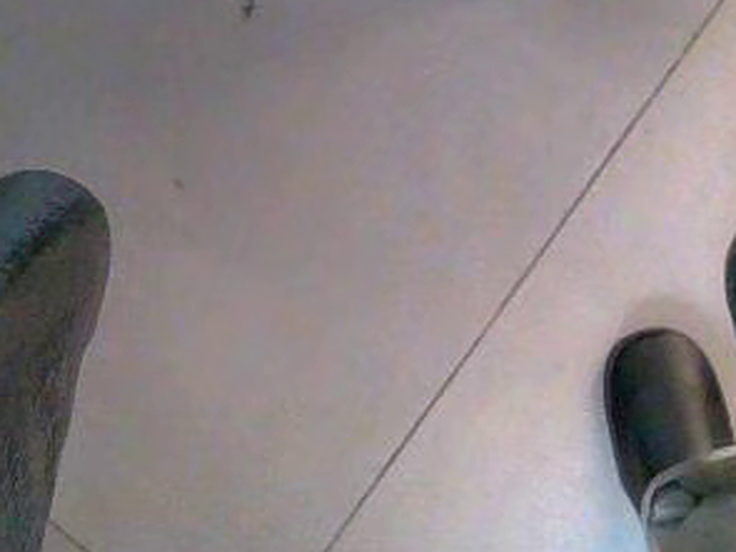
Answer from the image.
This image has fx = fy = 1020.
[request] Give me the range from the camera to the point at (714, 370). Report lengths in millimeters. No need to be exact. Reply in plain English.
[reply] 625 mm or so.
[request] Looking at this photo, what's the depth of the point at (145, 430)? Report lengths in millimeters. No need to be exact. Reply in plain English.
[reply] Somewhere near 694 mm.
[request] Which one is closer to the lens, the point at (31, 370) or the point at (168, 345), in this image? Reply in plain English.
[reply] Closer: the point at (31, 370)
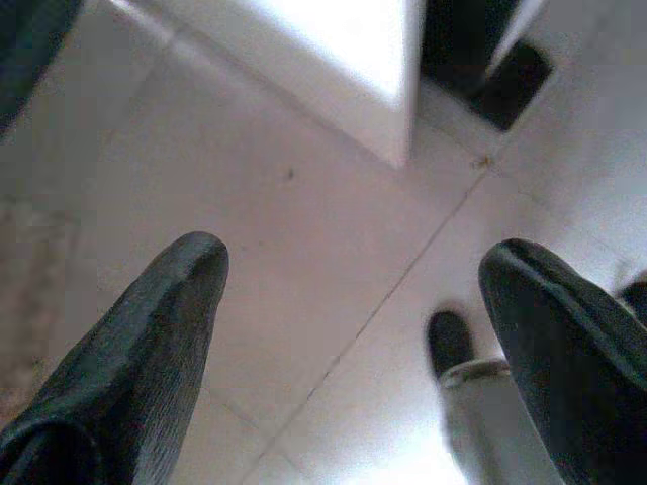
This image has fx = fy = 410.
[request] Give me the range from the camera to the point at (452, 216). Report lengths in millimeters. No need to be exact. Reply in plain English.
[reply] 632 mm or so.
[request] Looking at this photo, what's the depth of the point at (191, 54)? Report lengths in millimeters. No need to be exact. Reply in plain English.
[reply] Somewhere near 750 mm.
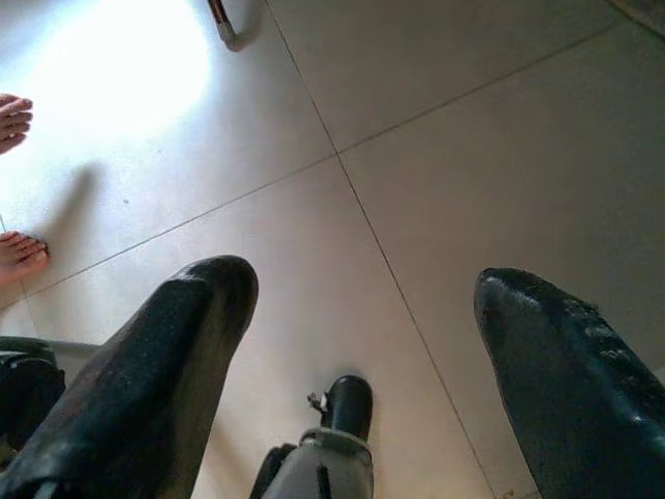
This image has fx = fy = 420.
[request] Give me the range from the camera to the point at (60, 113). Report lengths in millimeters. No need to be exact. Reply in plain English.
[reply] 747 mm or so.
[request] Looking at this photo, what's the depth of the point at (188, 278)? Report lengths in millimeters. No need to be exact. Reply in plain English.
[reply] Somewhere near 78 mm.
